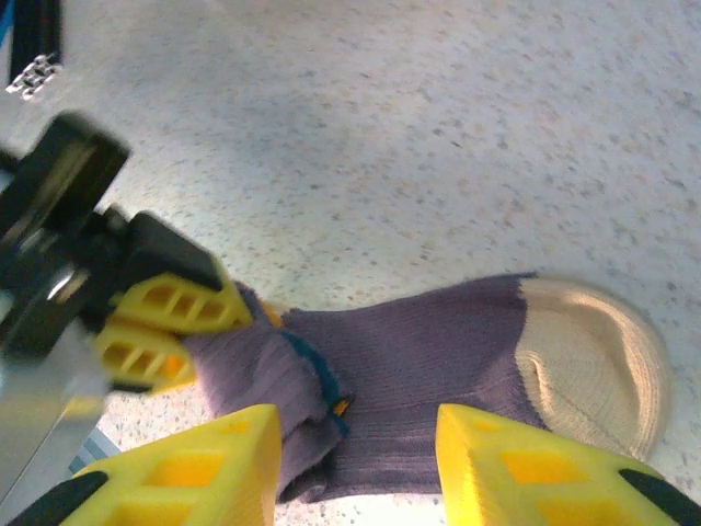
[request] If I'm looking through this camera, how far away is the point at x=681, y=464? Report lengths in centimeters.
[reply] That's 13.5 centimeters.
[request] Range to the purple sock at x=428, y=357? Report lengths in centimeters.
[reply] I'd say 17.9 centimeters.
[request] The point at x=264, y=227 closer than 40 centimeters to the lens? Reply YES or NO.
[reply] YES.
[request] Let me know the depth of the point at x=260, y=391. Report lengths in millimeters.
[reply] It's about 159 millimeters away.
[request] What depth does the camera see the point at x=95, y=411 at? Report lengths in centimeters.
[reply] Approximately 9.2 centimeters.
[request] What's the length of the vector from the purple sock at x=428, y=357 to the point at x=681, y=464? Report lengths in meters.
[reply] The distance is about 0.089 meters.
